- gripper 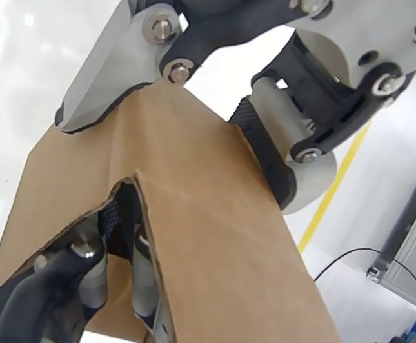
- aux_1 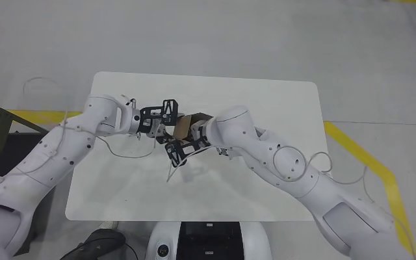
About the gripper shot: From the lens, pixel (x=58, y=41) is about 21.4 centimeters away.
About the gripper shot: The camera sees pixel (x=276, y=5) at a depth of 8.1 centimeters.
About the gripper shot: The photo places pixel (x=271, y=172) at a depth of 14.6 centimeters.
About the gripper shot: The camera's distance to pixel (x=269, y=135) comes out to 14.2 centimeters.
